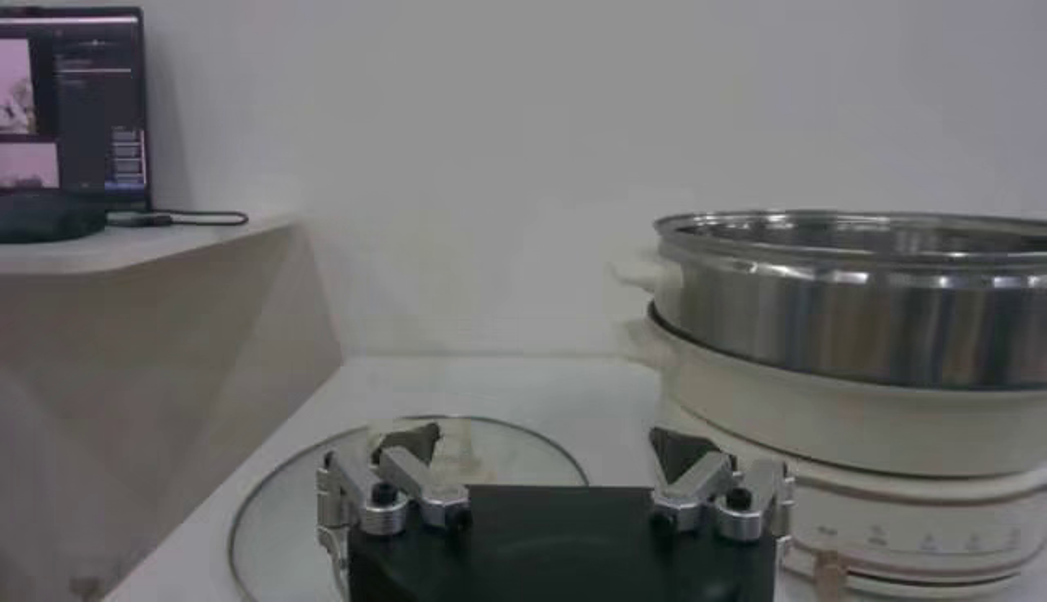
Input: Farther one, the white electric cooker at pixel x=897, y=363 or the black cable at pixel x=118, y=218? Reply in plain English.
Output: Of the white electric cooker at pixel x=897, y=363 and the black cable at pixel x=118, y=218, the one with the larger depth is the black cable.
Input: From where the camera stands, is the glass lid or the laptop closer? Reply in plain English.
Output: Of the glass lid and the laptop, nearest the camera position is the glass lid.
